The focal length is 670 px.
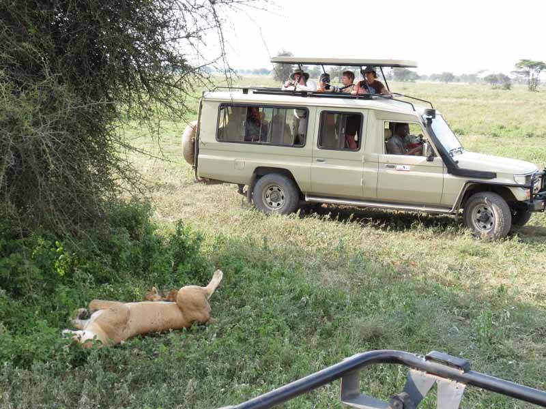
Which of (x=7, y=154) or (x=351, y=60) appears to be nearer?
(x=7, y=154)

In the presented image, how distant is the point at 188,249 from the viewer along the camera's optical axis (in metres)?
6.99

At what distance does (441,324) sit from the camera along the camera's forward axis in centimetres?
559

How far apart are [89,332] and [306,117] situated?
5.70 meters

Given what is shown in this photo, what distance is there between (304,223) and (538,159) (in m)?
8.66

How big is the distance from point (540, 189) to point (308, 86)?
391cm

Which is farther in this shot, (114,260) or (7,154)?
(114,260)

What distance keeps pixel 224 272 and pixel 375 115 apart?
386 cm

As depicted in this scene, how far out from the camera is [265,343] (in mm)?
5035

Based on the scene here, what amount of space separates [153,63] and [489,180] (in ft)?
15.6

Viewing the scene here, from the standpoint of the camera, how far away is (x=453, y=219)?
10.1m

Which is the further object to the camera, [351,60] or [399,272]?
[351,60]

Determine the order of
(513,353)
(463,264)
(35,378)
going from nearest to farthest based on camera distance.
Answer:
(35,378) < (513,353) < (463,264)

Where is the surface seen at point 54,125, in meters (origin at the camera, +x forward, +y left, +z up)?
(5.27, 1.72, 0.62)

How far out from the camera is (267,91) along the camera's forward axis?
10398 millimetres

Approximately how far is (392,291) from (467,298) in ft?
2.30

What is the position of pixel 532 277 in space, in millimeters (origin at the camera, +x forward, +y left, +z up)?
(7266, -2832, -793)

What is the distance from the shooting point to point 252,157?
1011cm

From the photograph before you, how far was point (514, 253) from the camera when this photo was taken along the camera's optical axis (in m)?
8.14

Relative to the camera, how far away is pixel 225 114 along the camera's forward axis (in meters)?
10.3

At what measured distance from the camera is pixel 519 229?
956 centimetres

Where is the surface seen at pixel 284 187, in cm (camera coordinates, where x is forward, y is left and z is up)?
(991, -17, 26)

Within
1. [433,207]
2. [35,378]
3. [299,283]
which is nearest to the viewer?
[35,378]
